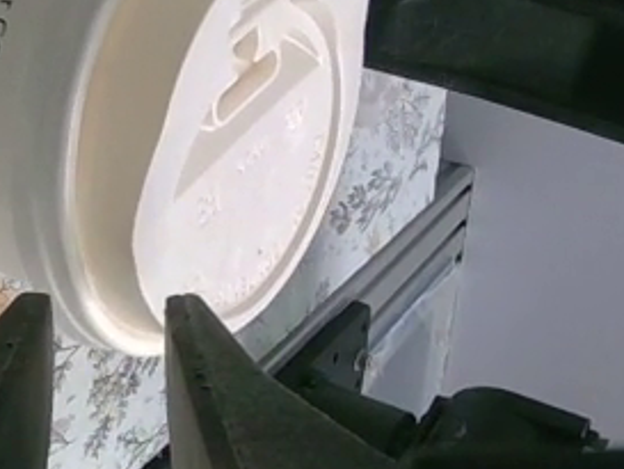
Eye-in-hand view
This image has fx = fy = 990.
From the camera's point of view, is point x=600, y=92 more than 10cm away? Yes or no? Yes
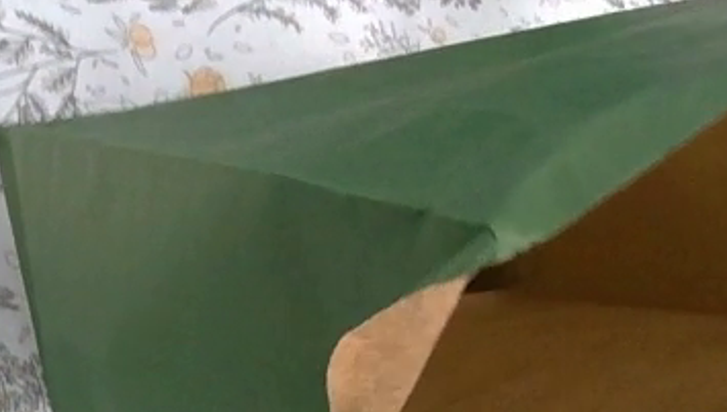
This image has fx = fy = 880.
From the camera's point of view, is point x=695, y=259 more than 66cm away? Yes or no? No
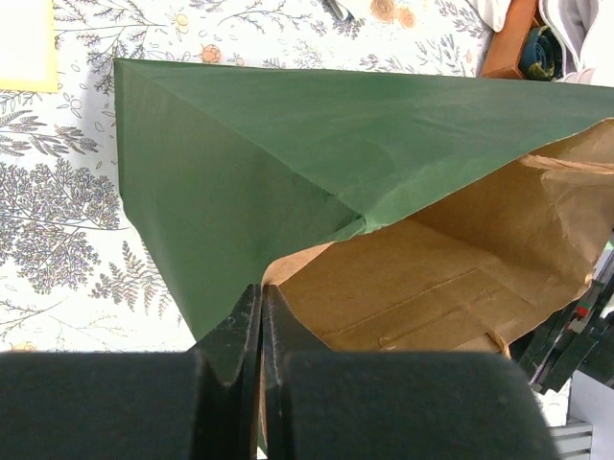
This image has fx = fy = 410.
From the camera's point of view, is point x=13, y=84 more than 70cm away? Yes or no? No
